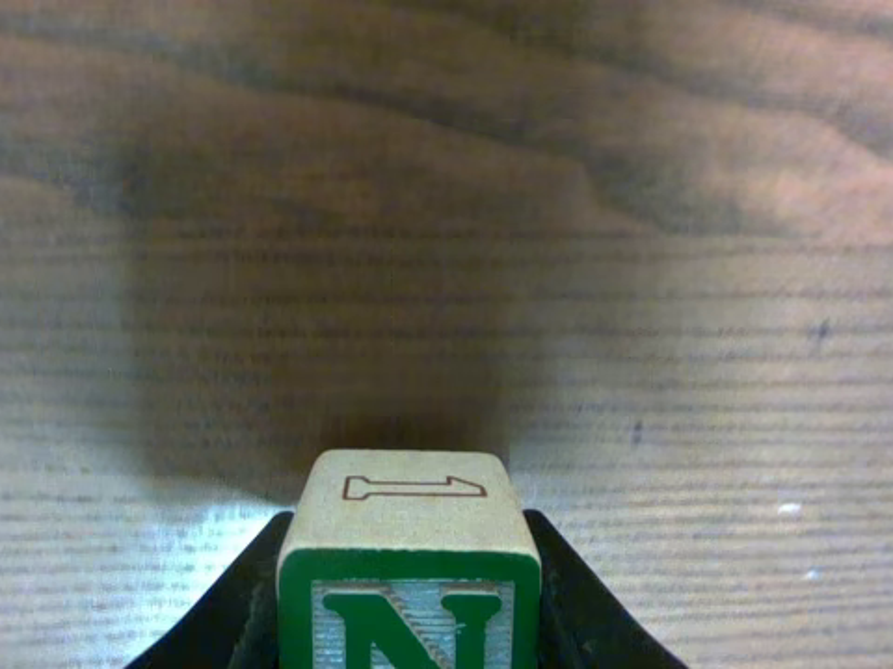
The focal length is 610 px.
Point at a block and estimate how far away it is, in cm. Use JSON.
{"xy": [410, 556], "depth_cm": 6.9}
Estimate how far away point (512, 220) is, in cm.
9.8
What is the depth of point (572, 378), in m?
0.106
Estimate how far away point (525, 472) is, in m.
0.110
